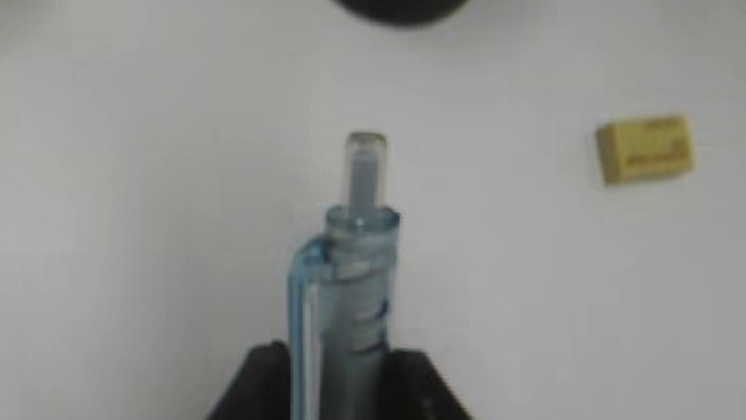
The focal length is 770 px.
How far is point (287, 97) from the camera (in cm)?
27.0
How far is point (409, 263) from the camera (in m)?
0.268
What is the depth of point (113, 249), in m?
0.247
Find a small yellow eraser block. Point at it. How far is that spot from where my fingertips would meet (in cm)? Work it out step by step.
Where the fingertips would meet: pixel (334, 403), depth ≈ 12.0 cm
Small yellow eraser block: pixel (640, 149), depth ≈ 28.5 cm
Ahead = object depth - fingertip depth = 28.5 - 12.0 = 16.5 cm
Right of the fingertips ≈ 11.6 cm
Down from the fingertips ≈ -5.1 cm
Distance = √(ahead² + right² + down²) = √(16.5² + 11.6² + (-5.1)²) = 20.8 cm
